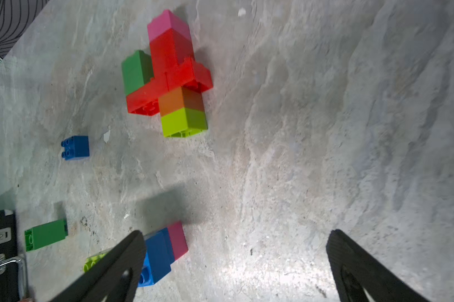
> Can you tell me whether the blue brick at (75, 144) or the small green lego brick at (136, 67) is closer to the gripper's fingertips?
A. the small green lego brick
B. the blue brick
A
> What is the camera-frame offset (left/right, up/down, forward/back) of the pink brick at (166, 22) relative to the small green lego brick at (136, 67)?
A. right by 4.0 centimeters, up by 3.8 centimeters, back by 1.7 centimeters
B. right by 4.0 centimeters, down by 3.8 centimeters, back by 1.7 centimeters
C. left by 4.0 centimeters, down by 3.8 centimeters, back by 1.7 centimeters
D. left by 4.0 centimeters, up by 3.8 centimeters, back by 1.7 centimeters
A
